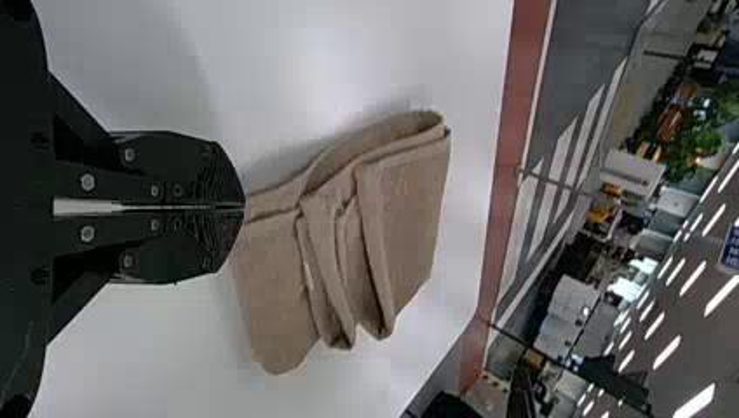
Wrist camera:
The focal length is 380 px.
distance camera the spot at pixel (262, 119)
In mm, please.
244 millimeters.
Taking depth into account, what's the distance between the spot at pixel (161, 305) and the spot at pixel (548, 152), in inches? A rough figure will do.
177 inches.
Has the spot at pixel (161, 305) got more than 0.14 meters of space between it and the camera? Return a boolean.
True
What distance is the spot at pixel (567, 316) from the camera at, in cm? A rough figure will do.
812 centimeters.
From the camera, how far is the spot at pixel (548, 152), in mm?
4156 millimeters.
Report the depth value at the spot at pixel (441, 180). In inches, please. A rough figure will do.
15 inches.
